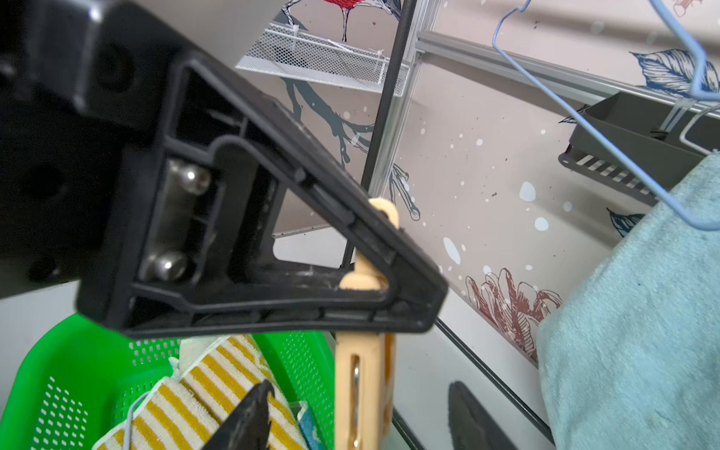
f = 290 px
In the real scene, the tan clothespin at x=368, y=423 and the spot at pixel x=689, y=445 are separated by 33.7 cm, point to point.
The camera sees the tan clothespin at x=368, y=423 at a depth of 8.3 cm.
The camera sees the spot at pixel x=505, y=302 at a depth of 60.5 cm.
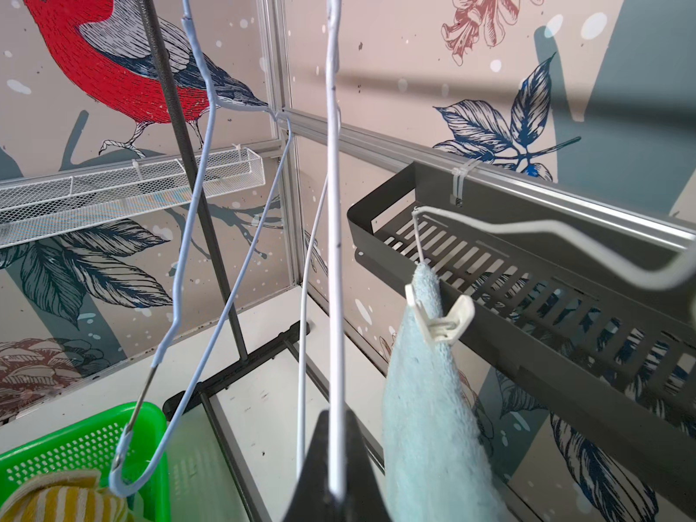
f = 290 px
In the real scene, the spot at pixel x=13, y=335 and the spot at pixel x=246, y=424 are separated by 46.7 cm, point to point.
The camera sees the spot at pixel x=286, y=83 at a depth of 60.6 cm.
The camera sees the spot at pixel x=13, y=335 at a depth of 52.3 cm.
